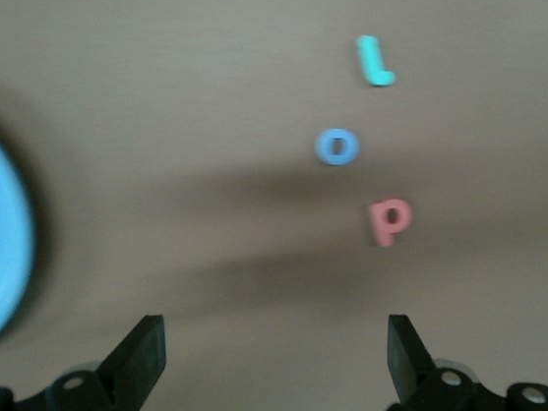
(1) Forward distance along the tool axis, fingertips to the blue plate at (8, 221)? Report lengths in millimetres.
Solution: I'd say 73 mm.
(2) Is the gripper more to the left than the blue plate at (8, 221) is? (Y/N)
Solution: N
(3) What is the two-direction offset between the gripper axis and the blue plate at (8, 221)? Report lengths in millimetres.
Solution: Go 172 mm to the left and 30 mm up.
